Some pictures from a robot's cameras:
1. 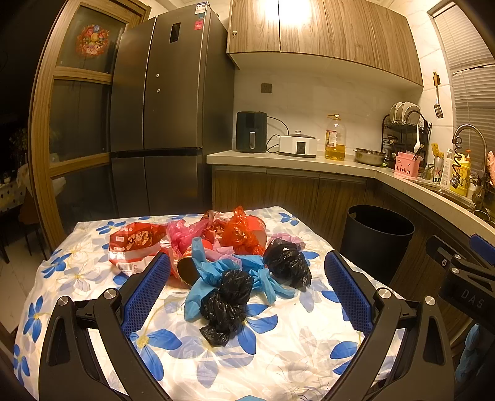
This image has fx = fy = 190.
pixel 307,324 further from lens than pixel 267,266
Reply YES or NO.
NO.
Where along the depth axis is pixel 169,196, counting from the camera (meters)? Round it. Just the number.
1.03
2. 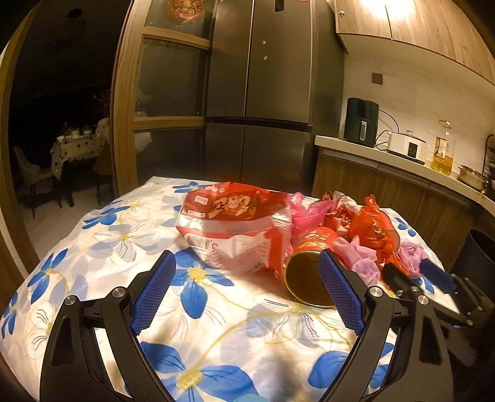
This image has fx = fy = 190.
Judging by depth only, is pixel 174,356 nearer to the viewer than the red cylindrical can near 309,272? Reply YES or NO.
YES.
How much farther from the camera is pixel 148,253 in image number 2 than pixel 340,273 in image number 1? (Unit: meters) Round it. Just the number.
0.13
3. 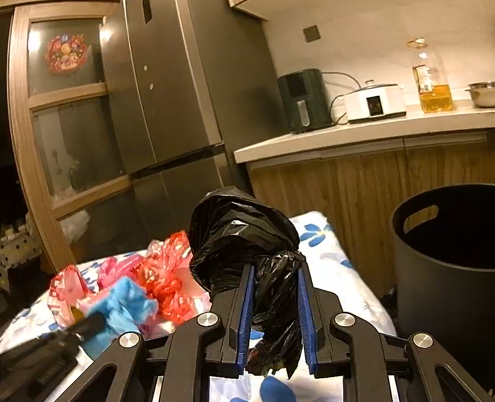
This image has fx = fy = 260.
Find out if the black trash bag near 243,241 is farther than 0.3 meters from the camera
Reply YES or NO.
NO.
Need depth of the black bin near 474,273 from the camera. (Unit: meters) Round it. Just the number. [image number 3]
0.13
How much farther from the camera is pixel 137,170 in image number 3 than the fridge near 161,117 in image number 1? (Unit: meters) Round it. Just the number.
0.37
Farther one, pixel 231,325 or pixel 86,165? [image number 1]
pixel 86,165
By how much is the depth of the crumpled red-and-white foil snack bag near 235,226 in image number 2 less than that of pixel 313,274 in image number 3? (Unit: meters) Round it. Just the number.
0.11
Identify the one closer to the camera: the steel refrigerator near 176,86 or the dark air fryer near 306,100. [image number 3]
steel refrigerator
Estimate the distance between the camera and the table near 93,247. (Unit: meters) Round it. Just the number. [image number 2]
0.20
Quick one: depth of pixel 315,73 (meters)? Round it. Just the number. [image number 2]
0.70
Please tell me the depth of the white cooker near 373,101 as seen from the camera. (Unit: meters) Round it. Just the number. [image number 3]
0.86
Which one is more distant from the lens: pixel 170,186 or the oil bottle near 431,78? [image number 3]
pixel 170,186
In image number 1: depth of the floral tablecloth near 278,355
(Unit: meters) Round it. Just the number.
0.19
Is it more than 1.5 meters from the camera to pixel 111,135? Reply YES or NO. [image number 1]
NO.
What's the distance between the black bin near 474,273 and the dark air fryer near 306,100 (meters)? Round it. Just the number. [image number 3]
1.09
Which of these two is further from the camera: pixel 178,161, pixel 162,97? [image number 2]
pixel 178,161
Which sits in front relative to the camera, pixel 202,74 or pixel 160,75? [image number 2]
pixel 160,75
